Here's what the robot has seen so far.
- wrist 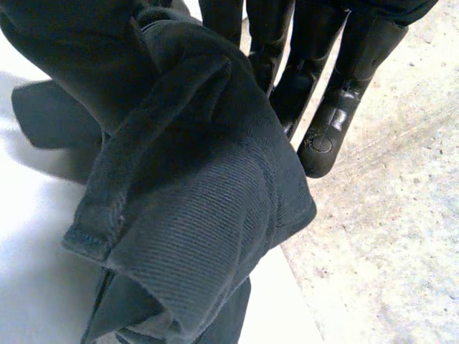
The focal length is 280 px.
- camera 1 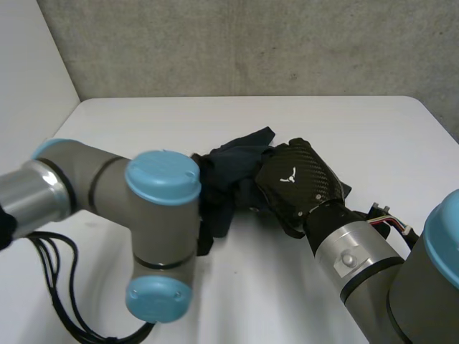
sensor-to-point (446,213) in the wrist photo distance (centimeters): 58.6
